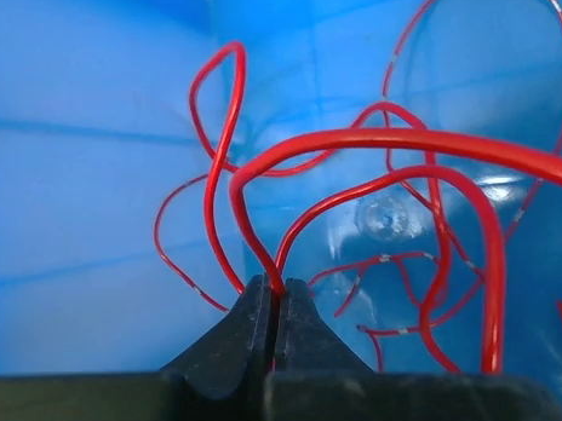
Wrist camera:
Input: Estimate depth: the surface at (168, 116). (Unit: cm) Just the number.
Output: 17.6
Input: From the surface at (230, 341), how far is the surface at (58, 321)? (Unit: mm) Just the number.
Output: 67
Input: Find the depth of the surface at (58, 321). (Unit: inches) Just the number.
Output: 5.2
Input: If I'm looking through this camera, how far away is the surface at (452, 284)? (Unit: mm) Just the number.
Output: 161
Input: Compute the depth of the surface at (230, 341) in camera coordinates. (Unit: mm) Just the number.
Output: 91
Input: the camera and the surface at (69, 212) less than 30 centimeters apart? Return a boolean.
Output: true
